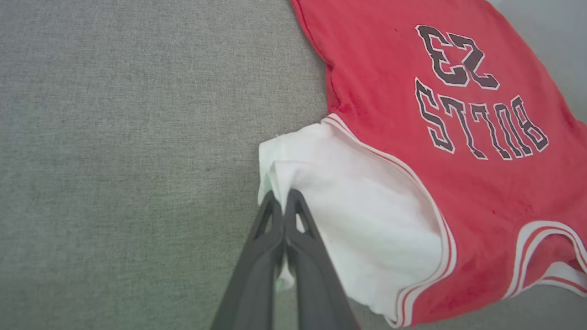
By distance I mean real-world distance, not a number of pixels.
What's the length of the vector from the spot at (43, 247) to the spot at (421, 126)? A rough figure will do.
10 inches
For the spot at (407, 35) and the spot at (43, 247), whose distance to the camera is larger?
the spot at (407, 35)
quick q: the spot at (421, 126) farther from cam than the spot at (161, 323)? Return a boolean.
true
